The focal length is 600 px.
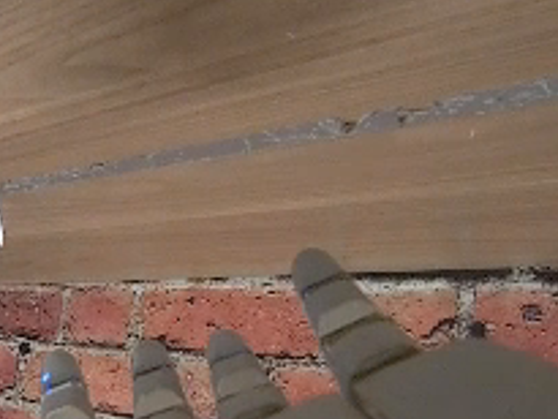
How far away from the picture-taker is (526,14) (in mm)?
252

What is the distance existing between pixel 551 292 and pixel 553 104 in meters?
0.255

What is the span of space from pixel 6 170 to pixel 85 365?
31.9cm

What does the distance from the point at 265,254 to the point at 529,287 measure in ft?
0.617

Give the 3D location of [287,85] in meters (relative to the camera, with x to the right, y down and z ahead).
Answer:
(0.000, -0.048, 0.287)

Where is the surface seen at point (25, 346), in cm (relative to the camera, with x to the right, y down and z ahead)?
(-29.0, 14.6, 65.7)

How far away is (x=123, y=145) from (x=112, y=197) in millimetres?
80

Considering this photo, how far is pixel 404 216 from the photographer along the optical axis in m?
0.436

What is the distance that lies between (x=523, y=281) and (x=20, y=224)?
0.387 metres

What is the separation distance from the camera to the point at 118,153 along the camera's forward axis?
1.130ft

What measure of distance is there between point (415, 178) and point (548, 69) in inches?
4.14

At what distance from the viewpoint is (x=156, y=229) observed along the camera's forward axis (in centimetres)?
47.2

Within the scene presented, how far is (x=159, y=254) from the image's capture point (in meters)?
0.538

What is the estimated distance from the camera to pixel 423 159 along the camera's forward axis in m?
0.359

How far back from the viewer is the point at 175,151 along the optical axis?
34.4cm

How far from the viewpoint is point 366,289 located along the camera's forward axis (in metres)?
0.569

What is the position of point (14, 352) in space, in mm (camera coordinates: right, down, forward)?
(-306, 154, 659)

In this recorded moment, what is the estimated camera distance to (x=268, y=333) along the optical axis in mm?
579
